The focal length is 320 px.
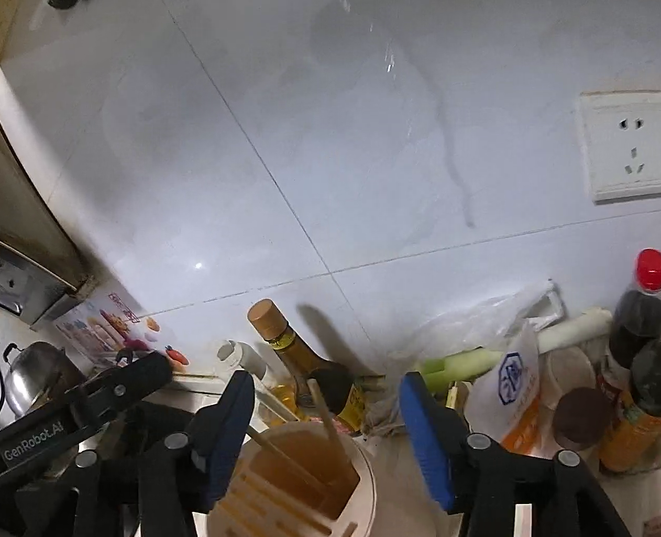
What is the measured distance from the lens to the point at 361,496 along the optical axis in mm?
168

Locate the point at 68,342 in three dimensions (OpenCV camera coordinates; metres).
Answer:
(-0.977, 0.249, 0.891)

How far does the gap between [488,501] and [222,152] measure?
0.945ft

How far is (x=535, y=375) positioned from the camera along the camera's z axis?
23.3 centimetres

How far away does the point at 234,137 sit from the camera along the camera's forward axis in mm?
246

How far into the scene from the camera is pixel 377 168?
0.750ft

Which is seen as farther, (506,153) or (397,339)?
(397,339)

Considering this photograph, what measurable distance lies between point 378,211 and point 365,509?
215 millimetres

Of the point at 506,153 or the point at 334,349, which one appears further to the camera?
the point at 334,349

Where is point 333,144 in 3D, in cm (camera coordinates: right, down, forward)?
(0.2, -9.1, 22.6)

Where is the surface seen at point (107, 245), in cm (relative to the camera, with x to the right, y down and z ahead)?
(-34.9, -4.3, 41.9)

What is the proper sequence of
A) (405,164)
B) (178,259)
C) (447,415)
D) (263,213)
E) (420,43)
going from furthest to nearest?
(178,259)
(263,213)
(405,164)
(420,43)
(447,415)

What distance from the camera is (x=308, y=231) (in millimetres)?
285

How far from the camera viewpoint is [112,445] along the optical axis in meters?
0.441

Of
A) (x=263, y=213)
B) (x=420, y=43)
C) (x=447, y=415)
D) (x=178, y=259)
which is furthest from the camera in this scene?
(x=178, y=259)

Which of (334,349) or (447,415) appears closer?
(447,415)

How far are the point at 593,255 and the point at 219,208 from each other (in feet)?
1.129

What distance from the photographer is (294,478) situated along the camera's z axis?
21.9 cm

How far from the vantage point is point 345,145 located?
22.4 centimetres

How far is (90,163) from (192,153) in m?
0.189

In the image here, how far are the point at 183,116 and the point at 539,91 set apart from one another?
0.279 m

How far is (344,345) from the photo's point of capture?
1.211ft

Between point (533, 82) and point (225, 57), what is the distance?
0.218 metres
